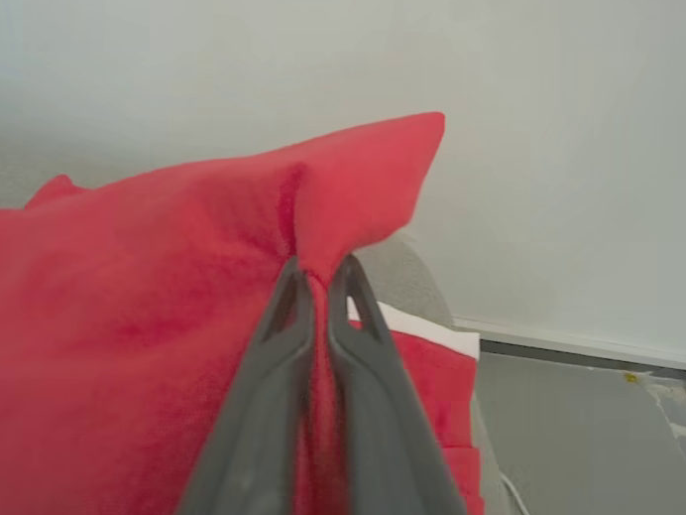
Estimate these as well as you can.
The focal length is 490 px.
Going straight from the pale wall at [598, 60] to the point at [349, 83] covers 20.1 cm.
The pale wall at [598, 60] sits 38.9 cm from the camera.
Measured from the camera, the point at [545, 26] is 36.5 cm away.
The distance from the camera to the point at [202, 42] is 36.2 cm.
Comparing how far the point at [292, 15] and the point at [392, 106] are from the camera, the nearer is the point at [292, 15].
